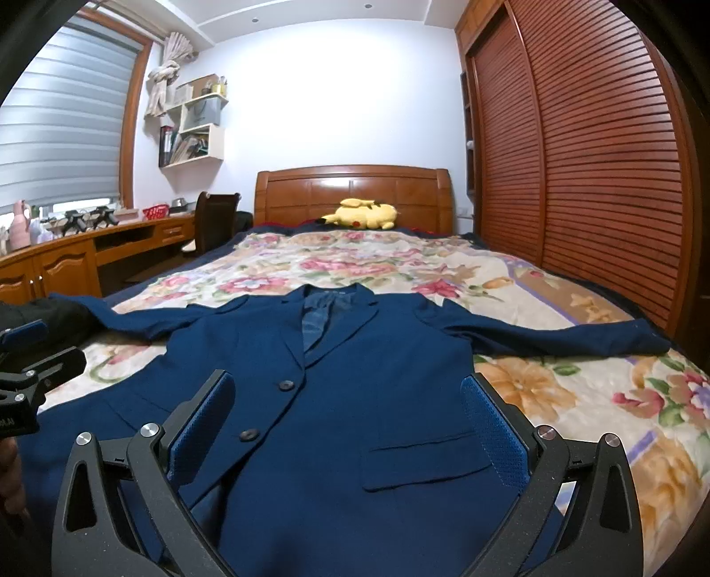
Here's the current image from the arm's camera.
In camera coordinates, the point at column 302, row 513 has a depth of 0.14 m.
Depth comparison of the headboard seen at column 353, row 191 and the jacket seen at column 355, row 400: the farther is the headboard.
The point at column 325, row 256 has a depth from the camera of 1.20 m.
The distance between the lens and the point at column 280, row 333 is 0.44 m.
